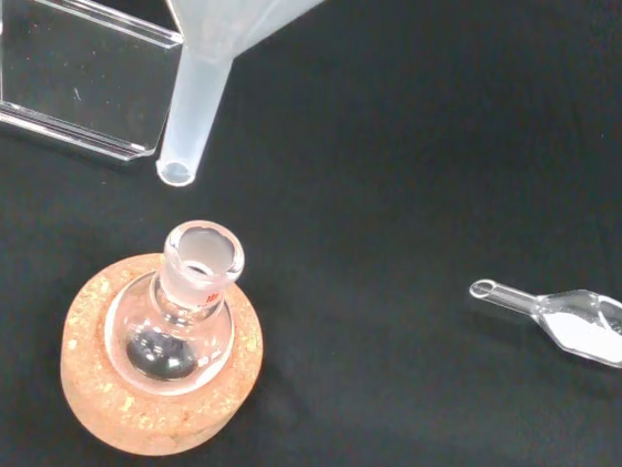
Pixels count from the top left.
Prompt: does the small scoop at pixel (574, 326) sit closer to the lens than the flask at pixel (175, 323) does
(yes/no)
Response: No.

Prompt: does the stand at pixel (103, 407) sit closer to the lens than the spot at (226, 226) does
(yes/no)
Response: Yes.

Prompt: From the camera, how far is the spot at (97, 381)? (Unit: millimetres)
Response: 251 mm.

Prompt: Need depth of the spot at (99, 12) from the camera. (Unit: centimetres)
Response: 39.2 cm.

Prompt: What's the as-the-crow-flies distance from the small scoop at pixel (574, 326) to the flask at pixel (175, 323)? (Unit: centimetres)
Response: 23.8 cm.

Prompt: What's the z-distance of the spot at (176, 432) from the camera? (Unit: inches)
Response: 10.0 in.

